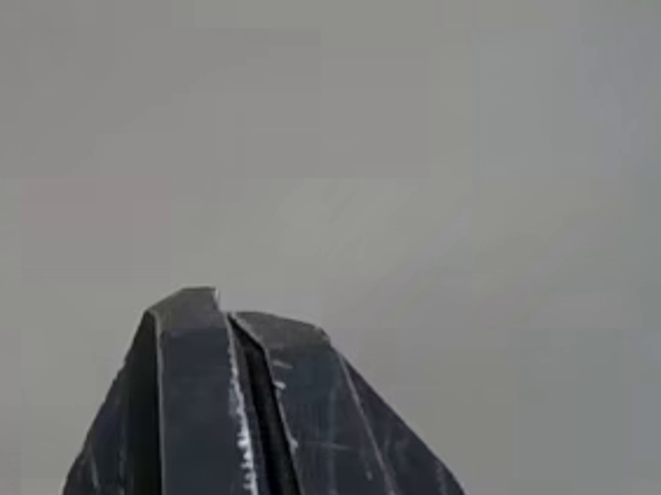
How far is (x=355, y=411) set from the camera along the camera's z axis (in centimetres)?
7.4

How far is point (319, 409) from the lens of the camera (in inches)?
2.84

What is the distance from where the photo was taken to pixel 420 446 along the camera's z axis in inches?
2.89

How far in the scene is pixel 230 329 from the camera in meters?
0.079

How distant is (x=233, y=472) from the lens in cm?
6.6

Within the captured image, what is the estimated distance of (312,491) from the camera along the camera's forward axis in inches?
2.60

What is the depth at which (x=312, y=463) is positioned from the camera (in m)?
0.068

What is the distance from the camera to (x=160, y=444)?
67 mm
